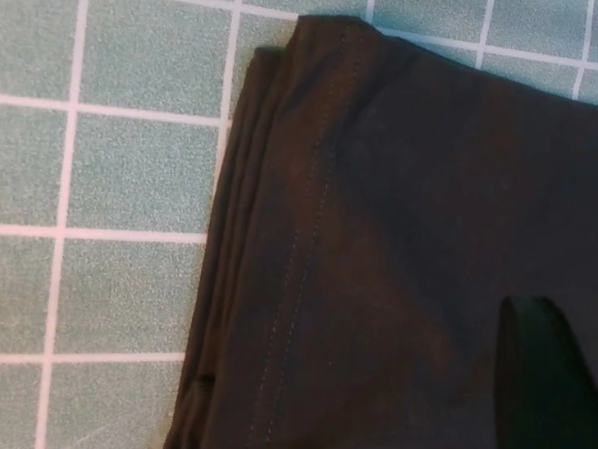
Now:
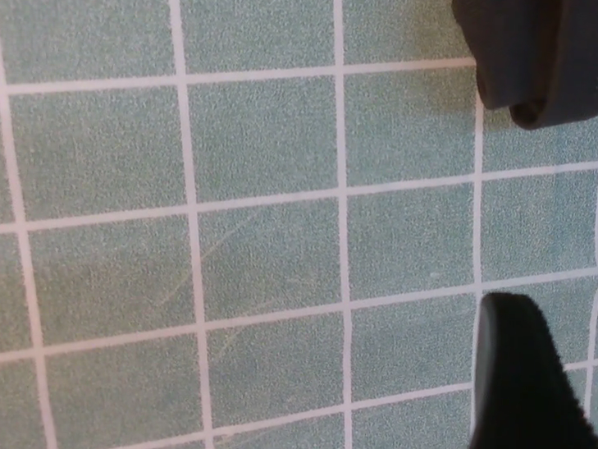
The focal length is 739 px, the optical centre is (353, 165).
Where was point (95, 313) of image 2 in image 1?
out of view
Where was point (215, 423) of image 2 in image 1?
out of view
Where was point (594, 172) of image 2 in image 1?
out of view
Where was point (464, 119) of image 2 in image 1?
out of view
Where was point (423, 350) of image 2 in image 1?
out of view
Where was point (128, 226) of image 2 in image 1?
out of view
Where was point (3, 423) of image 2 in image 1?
out of view
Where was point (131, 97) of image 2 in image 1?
out of view
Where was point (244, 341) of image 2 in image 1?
out of view
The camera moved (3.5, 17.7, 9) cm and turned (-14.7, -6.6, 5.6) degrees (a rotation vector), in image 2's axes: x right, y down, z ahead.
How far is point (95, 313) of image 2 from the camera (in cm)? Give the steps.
Match in image 1: out of view, so can't triangulate
Depth by eye: about 22.4 cm
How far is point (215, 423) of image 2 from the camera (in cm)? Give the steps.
Match in image 1: out of view, so can't triangulate
Depth by eye: about 24.5 cm
